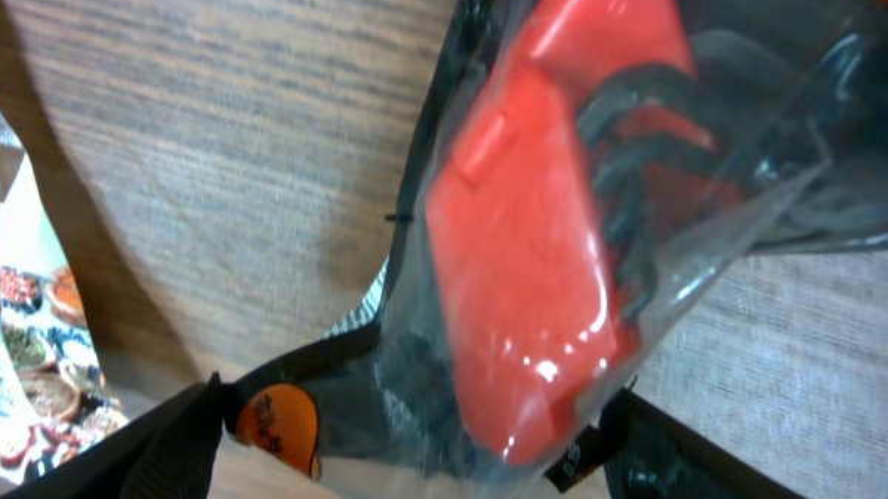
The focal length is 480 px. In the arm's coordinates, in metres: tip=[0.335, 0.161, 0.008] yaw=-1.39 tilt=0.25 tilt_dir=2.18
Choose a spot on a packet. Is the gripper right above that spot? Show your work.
Packet: pixel (31, 410)
Where the gripper would land: (408, 407)
Offset right in the image ≈ -0.103 m
Offset up in the image ≈ -0.028 m
Image right, in the arm's axes = (cos(yaw), sin(yaw)) = (cos(-1.39), sin(-1.39)) = (0.180, -0.984)
Image up, in the arm's axes = (-sin(yaw), cos(yaw)) = (0.984, 0.180)
Move = offset right * image right + offset up * image up = -0.103 * (0.180, -0.984) + (-0.028) * (0.984, 0.180) = (-0.046, 0.096) m
New position = tip + move = (0.335, 0.161) + (-0.046, 0.096) = (0.289, 0.257) m
Distance to move = sqrt((-0.046)^2 + 0.096^2) = 0.106 m
Lined up (within 0.02 m)? 0.106 >= 0.02, so no
